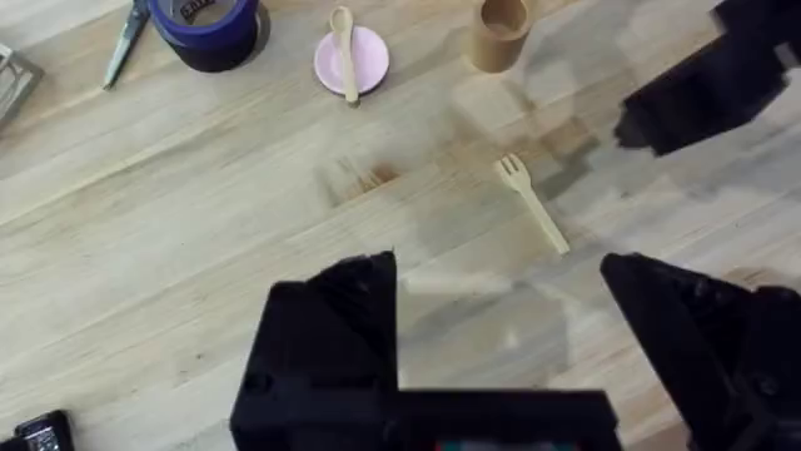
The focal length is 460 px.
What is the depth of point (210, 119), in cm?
48.4
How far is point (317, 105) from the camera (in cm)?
48.5
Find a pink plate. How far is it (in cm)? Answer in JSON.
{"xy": [366, 63], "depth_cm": 48.6}
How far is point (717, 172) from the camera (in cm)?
46.2
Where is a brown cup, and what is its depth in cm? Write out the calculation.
Pixel: (497, 31)
Endpoints: (470, 32), (526, 38)
Apparent size = sqrt((526 - 470)^2 + (38 - 32)^2) = 56 px
Physical size ≈ 5.4 cm
Depth = focal length * physical size / apparent size = 460 * 5.4 / 56 = 44.4 cm
